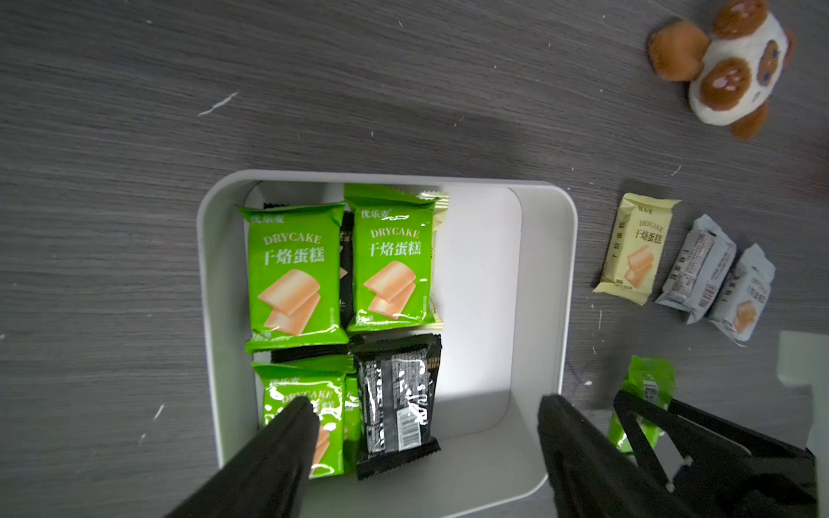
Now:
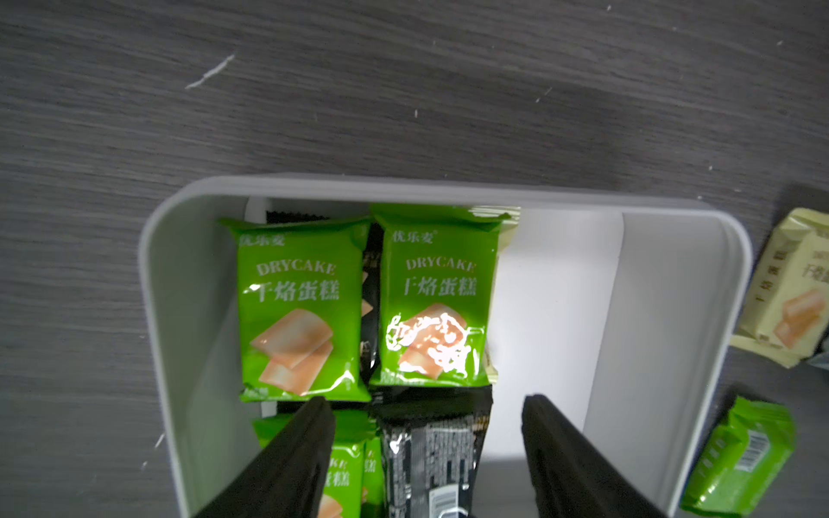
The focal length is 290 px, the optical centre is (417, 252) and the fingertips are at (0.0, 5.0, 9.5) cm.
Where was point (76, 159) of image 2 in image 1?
[102, 169]
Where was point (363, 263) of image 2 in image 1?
[339, 237]
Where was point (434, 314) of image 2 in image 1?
[392, 269]
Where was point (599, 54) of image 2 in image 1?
[492, 95]
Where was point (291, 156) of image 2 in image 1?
[280, 164]
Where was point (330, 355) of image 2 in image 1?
[318, 304]
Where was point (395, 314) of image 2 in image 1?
[364, 270]
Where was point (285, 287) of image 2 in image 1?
[284, 253]
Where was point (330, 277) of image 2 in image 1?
[317, 245]
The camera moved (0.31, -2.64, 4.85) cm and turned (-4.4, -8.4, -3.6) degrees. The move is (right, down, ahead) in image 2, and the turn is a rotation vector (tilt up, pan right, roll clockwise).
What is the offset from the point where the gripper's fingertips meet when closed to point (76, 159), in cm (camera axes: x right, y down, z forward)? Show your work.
In image 1: (102, 169)
Lens distortion: small
Corrected for the turn = (102, 169) rotated by (4.4, 8.4, 3.6) degrees = (182, 140)
Parallax in x = 182 − 76 = 106 px
Pixels from centre = 182 − 417 = -235 px
Depth = (focal length × move right − pixels from centre × move ahead) ÷ parallax = (290 × 0.31 − (-235) × 4.85) ÷ 106 = (89.9 − (-1139.75)) ÷ 106 = 1229.65 ÷ 106 = 11.6 cm
Right of the camera ≈ -13.7 cm
Down from the camera ≈ -3.5 cm
From the fingertips = (right, down, depth) − fingertips = (-13.7, -3.5, 11.6) − (0.0, 5.0, 9.5) = (-13.7, -8.5, 2.1) cm
Between the fingers? no
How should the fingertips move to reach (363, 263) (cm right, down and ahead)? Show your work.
In image 1: (339, 237)
Lens distortion: small
Corrected for the turn = (339, 237) rotated by (4.4, 8.4, 3.6) degrees = (385, 212)
Parallax in y = 212 − 263 = -51 px
Pixels from centre = 212 − 252 = -40 px
Depth = (focal length × move down − pixels from centre × move ahead) ÷ parallax = (290 × (-2.64) − (-40) × 4.85) ÷ (-51) = (-765.6 − (-194)) ÷ (-51) = -571.6 ÷ (-51) = 11.2 cm
Right of the camera = (x − centre x) × depth ÷ focal length = (363 − 417) × 11.2 ÷ 290 = -2.1 cm
Down from the camera = (y − centre y) × depth ÷ focal length = (263 − 252) × 11.2 ÷ 290 = 0.4 cm
From the fingertips = (right, down, depth) − fingertips = (-2.1, 0.4, 11.2) − (0.0, 5.0, 9.5) = (-2.1, -4.6, 1.7) cm
Between the fingers? no
